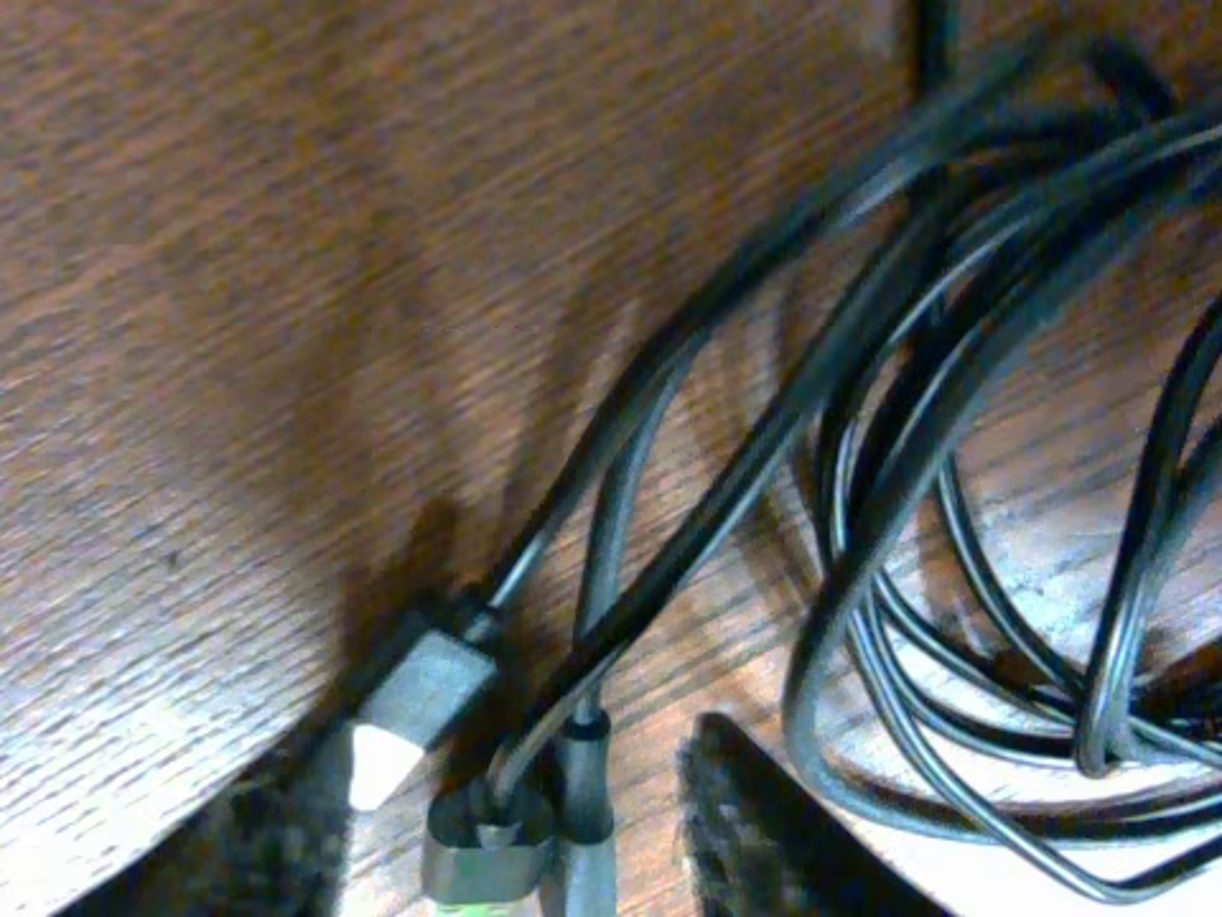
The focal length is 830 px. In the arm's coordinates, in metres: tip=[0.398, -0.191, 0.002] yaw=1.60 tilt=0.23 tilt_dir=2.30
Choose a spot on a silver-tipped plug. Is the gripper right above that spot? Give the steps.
Silver-tipped plug: at (400, 714)
Spot straight below the gripper: (525, 741)
Error right in the image ≈ -0.014 m
Error up in the image ≈ 0.003 m
Image right, in the arm's axes = (cos(yaw), sin(yaw)) = (cos(1.60), sin(1.60)) = (-0.029, 1.000)
Image up, in the arm's axes = (-sin(yaw), cos(yaw)) = (-1.000, -0.029)
Move = error right × image right + error up × image up = -0.014 × (-0.029, 1.000) + 0.003 × (-1.000, -0.029) = (-0.003, -0.014) m
Goal = tip + move = (0.398, -0.191) + (-0.003, -0.014) = (0.395, -0.205) m
Distance to move = √((-0.003)² + (-0.014)²) = 0.014 m
Lined up (within 0.02 m)? 0.014 < 0.02, so yes
